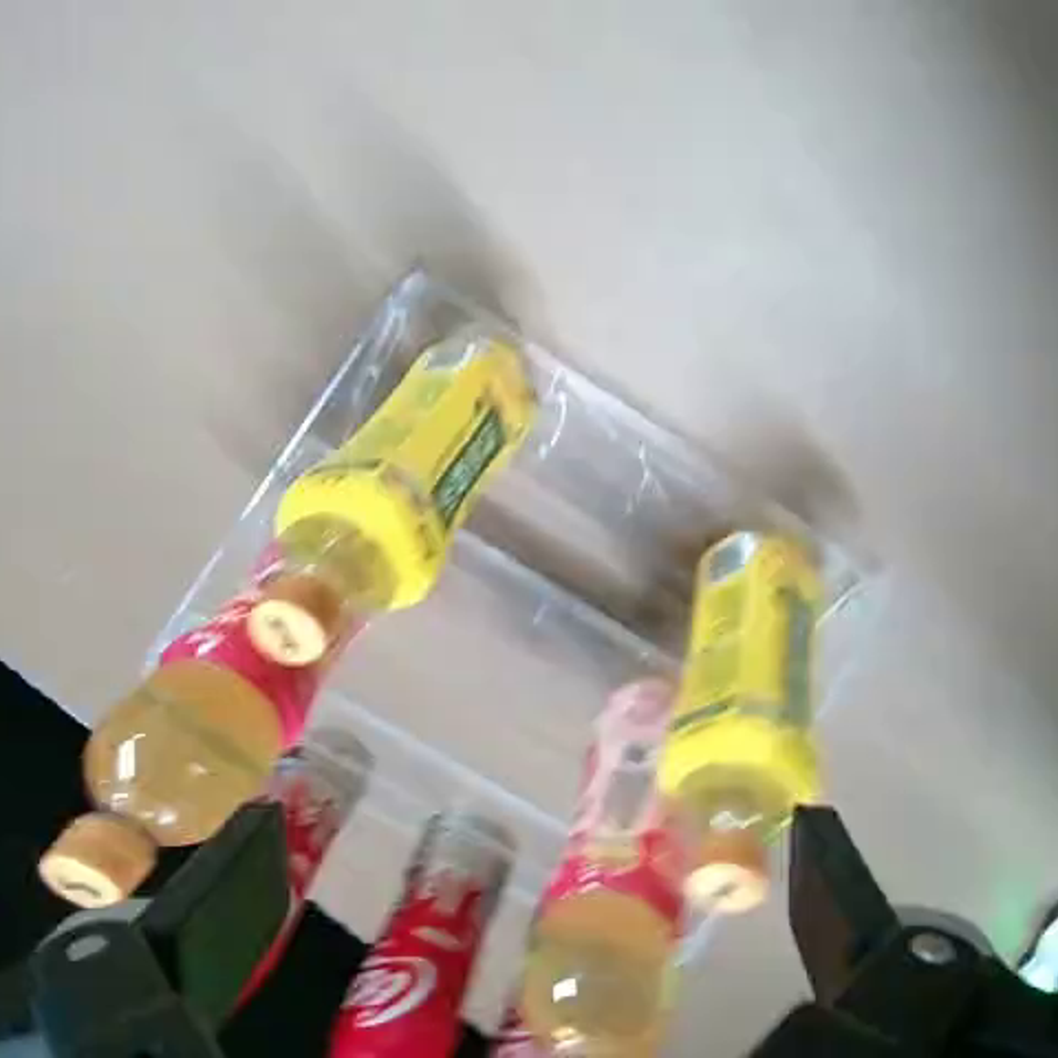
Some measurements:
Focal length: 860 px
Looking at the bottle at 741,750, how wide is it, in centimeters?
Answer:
About 6.1 centimetres.
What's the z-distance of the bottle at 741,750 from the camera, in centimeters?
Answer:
About 35.4 centimetres.
